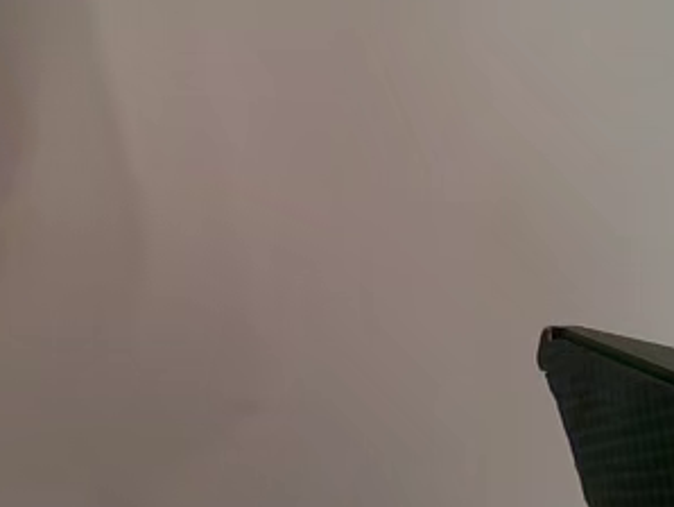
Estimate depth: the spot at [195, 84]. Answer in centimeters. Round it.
It's 14cm away.
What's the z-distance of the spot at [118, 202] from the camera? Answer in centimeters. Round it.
That's 13cm.
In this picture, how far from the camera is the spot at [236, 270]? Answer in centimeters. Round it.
Roughly 13cm from the viewpoint.
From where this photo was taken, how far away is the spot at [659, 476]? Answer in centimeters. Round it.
Around 8cm.
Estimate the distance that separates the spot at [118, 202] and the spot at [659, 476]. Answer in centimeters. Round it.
It's about 8cm.
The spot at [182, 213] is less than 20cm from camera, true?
Yes
